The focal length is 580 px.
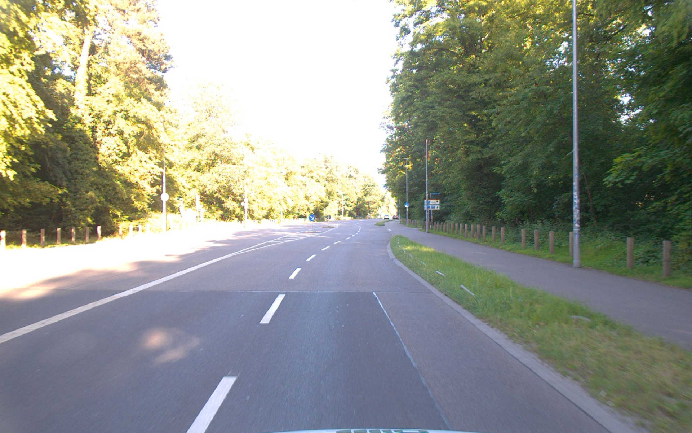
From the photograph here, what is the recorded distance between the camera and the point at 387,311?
9.60 metres

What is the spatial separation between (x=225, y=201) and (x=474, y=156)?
152 feet

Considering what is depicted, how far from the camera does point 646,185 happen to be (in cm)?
2323

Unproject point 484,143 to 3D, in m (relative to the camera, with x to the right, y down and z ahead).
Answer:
(8.23, -4.10, 35.88)

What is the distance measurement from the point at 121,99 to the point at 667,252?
34466 mm

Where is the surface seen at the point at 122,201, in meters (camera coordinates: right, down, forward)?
(-16.53, -0.82, 42.03)

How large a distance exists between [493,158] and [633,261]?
19.1 m

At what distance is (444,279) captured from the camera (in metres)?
13.0

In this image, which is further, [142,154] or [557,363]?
[142,154]

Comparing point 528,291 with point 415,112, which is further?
point 415,112

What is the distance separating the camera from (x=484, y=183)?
3563cm

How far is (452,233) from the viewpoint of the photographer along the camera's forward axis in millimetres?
40021

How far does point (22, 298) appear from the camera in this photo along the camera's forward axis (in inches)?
428

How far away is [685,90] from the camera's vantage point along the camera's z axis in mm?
16496

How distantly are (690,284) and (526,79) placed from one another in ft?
43.2

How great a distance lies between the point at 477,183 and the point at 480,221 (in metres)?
2.35

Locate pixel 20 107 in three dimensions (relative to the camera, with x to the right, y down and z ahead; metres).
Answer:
(-10.36, -3.14, 18.17)

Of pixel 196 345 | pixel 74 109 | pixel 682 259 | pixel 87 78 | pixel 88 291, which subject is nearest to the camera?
pixel 196 345

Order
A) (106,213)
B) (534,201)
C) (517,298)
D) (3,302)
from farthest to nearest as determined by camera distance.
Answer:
(106,213), (534,201), (3,302), (517,298)

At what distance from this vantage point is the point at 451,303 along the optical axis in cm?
1058

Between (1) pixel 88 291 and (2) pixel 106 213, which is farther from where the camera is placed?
(2) pixel 106 213

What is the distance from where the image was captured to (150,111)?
38179 millimetres

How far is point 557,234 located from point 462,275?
10540 mm
